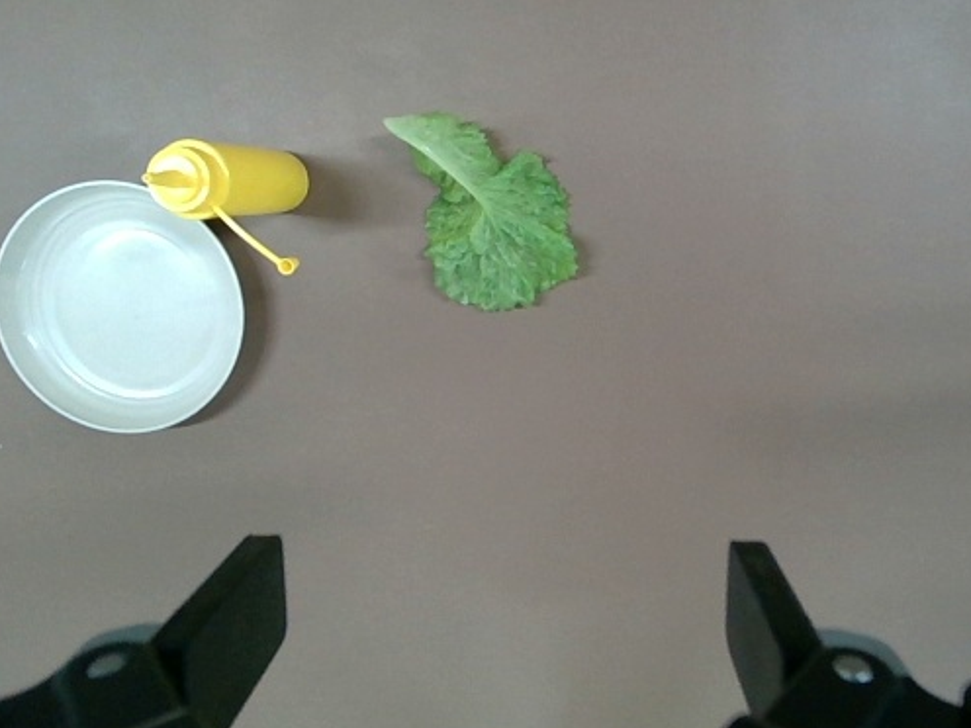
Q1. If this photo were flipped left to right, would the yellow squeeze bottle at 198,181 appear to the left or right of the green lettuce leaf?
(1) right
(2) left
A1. 1

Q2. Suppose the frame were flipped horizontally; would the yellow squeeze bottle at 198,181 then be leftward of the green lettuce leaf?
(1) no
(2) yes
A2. 1

